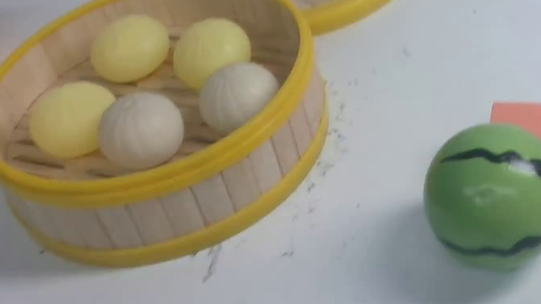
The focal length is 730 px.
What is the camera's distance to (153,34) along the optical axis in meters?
0.551

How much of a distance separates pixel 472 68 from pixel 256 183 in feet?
0.630

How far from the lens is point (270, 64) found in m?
0.530

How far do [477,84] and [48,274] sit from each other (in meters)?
0.311

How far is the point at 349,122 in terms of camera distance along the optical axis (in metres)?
0.517

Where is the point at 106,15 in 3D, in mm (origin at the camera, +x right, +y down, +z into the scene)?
(-124, -105, 588)

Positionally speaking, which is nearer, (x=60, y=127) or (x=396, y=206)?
(x=396, y=206)

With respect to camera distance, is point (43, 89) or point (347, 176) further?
point (43, 89)

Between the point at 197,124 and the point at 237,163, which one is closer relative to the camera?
the point at 237,163

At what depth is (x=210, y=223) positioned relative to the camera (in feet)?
1.492

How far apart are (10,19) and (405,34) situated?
382 mm

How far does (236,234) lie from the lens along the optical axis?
466 millimetres

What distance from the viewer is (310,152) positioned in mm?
486

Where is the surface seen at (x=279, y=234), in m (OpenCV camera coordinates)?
(0.006, 0.051, 0.458)

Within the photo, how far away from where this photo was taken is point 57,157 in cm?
50.8

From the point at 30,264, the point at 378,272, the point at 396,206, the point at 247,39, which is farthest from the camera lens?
the point at 247,39

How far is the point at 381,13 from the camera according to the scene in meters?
0.607

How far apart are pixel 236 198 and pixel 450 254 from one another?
13.3cm

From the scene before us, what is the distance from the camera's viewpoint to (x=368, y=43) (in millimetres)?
579

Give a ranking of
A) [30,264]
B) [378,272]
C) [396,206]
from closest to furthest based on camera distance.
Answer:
1. [378,272]
2. [396,206]
3. [30,264]

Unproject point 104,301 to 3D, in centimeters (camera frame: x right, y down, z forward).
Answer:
(-9.6, 8.8, 45.5)

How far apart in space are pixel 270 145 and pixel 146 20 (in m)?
0.169

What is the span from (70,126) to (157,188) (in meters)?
0.104
